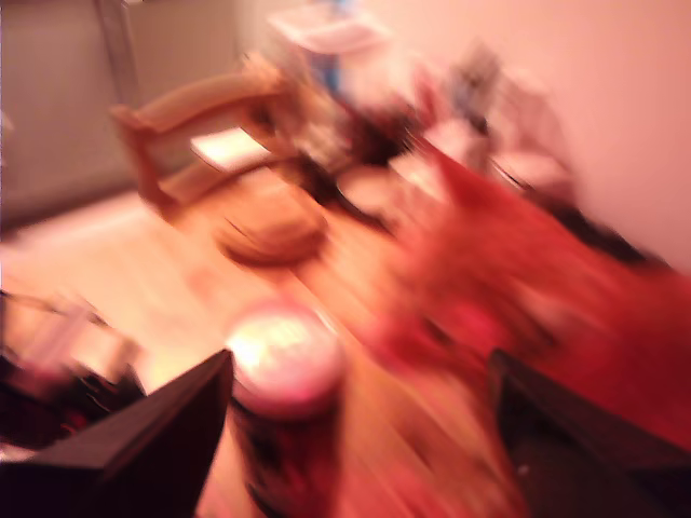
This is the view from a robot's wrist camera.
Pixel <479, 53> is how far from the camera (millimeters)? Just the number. 768
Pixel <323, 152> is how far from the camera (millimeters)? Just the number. 914
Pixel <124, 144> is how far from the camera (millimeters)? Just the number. 775
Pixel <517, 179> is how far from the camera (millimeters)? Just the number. 703
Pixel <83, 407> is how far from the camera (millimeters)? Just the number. 357
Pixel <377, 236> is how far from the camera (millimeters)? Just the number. 822
